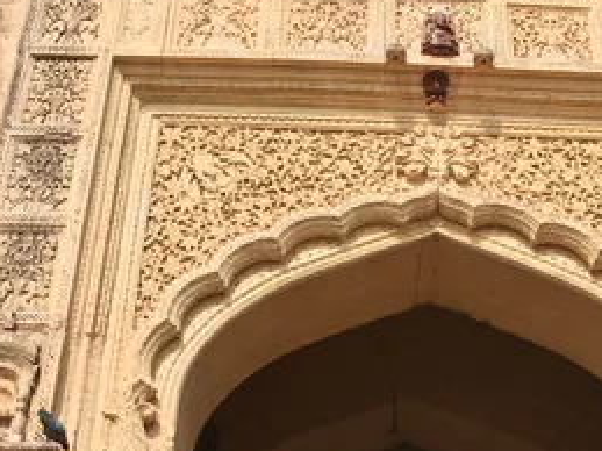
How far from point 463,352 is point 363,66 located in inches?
86.5

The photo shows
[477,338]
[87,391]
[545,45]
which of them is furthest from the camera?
[477,338]

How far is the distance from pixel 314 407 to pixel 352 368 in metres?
0.30

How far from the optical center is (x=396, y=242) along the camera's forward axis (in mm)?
5477

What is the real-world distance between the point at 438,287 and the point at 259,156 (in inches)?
38.1

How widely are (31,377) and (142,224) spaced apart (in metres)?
0.85

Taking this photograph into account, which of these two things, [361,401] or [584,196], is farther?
[361,401]

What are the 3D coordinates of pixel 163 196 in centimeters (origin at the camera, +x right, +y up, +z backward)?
(-56, 12, -554)

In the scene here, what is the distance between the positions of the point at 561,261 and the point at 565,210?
0.74ft

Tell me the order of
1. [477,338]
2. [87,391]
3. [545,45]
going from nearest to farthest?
[87,391] → [545,45] → [477,338]

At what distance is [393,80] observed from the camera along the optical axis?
5833mm

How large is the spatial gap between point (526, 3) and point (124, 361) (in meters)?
2.48

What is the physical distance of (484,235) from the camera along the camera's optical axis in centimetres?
551

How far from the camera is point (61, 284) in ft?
16.9

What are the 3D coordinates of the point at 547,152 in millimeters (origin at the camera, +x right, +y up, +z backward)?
(1056, 316, -5681)

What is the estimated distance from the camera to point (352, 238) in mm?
5484

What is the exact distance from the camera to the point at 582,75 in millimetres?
5763

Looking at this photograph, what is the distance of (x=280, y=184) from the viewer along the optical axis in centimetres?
557

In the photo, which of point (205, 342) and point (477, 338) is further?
point (477, 338)

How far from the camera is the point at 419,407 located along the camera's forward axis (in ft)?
24.2

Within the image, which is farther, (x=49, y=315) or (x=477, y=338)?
(x=477, y=338)

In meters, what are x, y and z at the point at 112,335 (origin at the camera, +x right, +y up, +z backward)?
(-0.70, -0.42, -5.09)

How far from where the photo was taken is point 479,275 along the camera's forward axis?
5.63 meters
